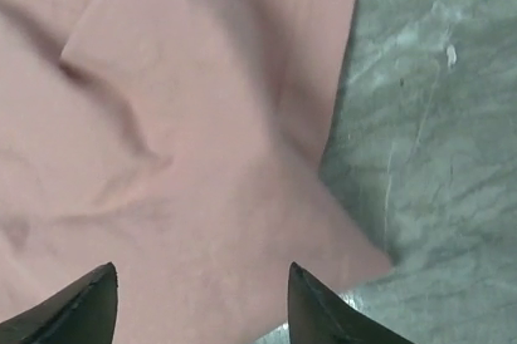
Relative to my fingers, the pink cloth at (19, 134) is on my left.
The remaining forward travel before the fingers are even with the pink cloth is 158mm.
